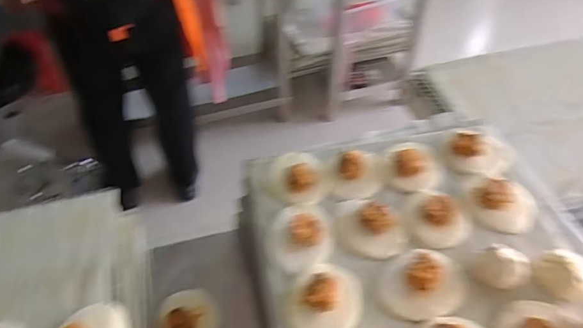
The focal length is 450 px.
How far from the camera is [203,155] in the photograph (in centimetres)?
182.1

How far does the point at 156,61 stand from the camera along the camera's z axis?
4.439 feet

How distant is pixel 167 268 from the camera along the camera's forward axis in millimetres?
750

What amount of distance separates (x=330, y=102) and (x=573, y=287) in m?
1.490

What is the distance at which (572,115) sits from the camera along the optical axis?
897 millimetres

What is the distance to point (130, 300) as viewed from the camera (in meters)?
0.612

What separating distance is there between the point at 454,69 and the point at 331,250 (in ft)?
1.851

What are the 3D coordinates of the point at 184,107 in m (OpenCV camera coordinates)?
(-0.370, -0.197, 1.515)

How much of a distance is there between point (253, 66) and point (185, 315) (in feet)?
4.418

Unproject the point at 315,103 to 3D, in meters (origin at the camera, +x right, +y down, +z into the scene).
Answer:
(0.103, -0.271, 1.995)

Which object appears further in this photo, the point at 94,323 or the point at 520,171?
the point at 520,171

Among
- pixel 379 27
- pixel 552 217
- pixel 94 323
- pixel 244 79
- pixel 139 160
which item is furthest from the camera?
pixel 379 27

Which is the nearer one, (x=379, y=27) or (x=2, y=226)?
(x=2, y=226)

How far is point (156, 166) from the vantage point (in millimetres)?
1721

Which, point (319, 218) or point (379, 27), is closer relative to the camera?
point (319, 218)

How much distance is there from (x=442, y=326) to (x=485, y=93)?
566mm

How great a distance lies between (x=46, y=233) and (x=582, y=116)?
973mm

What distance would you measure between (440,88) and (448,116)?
0.152 metres

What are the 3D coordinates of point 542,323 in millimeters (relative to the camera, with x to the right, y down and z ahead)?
(280, 179, 530)

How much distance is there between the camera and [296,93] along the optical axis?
77.24 inches

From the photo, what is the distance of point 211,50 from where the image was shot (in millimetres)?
1558

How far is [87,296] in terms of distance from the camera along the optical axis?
0.603 m

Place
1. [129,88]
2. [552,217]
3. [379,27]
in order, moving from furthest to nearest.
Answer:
[379,27]
[129,88]
[552,217]
